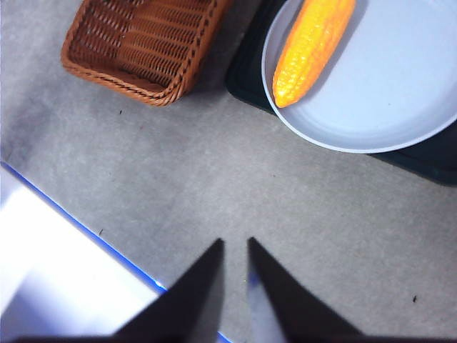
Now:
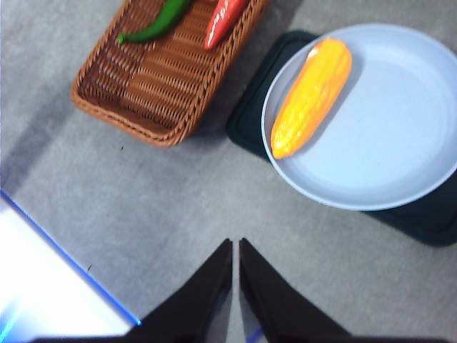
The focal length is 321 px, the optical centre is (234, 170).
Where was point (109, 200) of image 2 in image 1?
[113, 166]
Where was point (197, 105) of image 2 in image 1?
[192, 57]
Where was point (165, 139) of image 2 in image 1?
[161, 97]
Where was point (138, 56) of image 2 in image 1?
[127, 13]
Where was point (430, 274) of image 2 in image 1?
[446, 213]
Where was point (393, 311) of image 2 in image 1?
[407, 254]
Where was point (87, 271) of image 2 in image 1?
[99, 235]
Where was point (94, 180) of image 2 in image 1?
[96, 147]
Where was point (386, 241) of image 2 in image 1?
[399, 183]
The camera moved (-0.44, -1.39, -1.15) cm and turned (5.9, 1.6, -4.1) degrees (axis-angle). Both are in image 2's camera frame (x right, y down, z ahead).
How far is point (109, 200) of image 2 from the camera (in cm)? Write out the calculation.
In image 1: (113, 166)
Lens distortion: small
With the camera's turn undone = (113, 166) rotated by (-5.9, -1.6, 4.1) degrees = (102, 190)
Shift in y = 190 - 200 = -10 px
Pixels from centre = 190 - 170 = 20 px
Depth = (focal length · move down - pixels from centre · move ahead) / shift = (321 · (-1.39) - 20 · (-1.15)) / (-10) = (-446.19 - (-23)) / (-10) = -423.19 / (-10) = 42.3 cm
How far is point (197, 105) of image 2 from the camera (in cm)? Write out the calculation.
In image 1: (192, 57)
Lens distortion: small
With the camera's turn undone = (192, 57) rotated by (-5.9, -1.6, 4.1) degrees = (191, 90)
Shift in y = 90 - 105 = -15 px
Pixels from centre = 90 - 170 = -80 px
Depth = (focal length · move down - pixels from centre · move ahead) / shift = (321 · (-1.39) - (-80) · (-1.15)) / (-15) = (-446.19 - 92) / (-15) = -538.19 / (-15) = 35.9 cm
